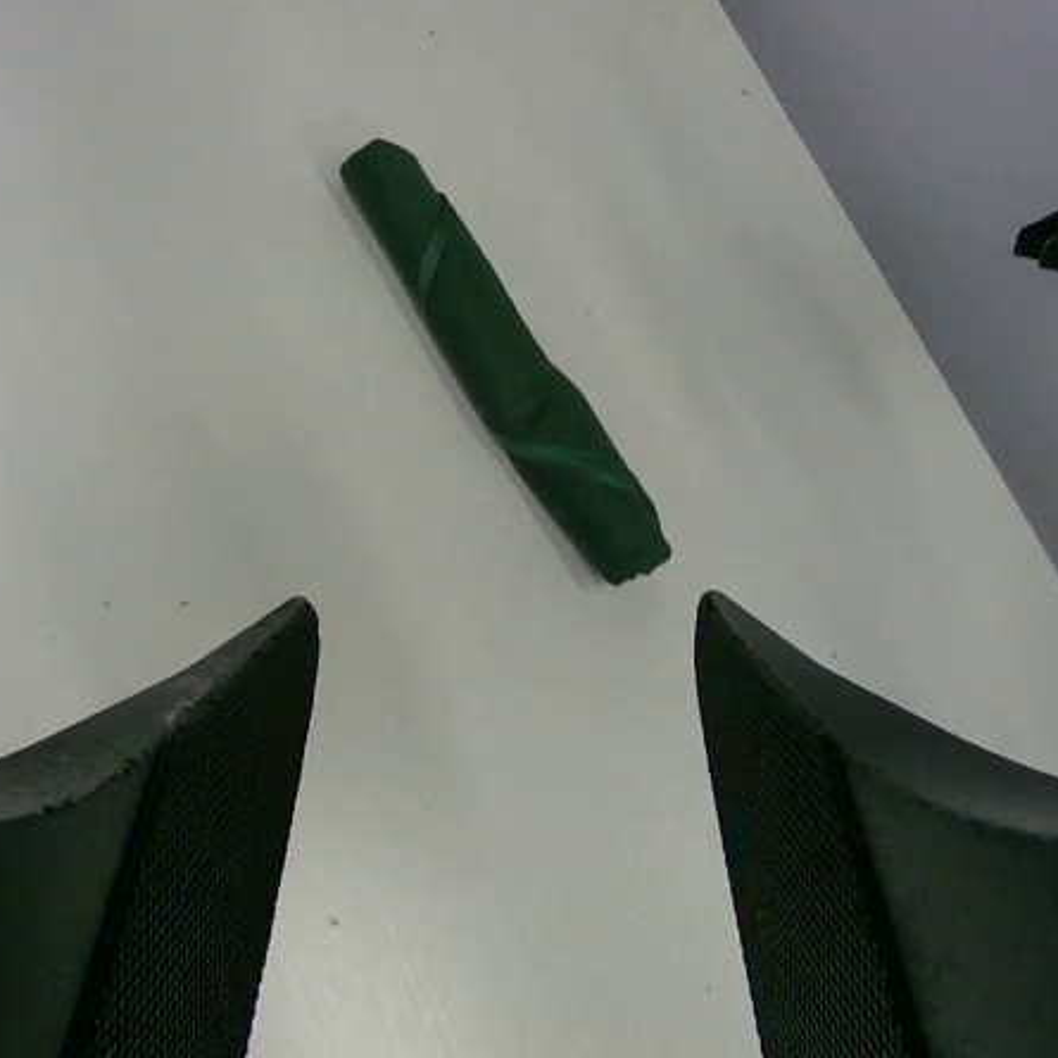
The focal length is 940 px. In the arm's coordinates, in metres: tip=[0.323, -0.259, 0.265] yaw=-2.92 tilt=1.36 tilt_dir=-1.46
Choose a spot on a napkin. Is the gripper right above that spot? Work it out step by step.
Napkin: pixel (500, 360)
Where the gripper would land: (210, 806)
Offset right in the picture ~ 0.106 m
Offset up in the picture ~ 0.213 m
Picture right, in the arm's axes = (cos(yaw), sin(yaw)) = (cos(-2.92), sin(-2.92)) = (-0.976, -0.220)
Picture up, in the arm's axes = (-sin(yaw), cos(yaw)) = (0.220, -0.976)
Move = offset right * picture right + offset up * picture up = 0.106 * (-0.976, -0.220) + 0.213 * (0.220, -0.976) = (-0.057, -0.231) m
New position = tip + move = (0.323, -0.259) + (-0.057, -0.231) = (0.266, -0.490) m
Length of the move = sqrt((-0.057)**2 + (-0.231)**2) = 0.238 m
Lined up (within 0.02 m)? 0.238 >= 0.02, so no
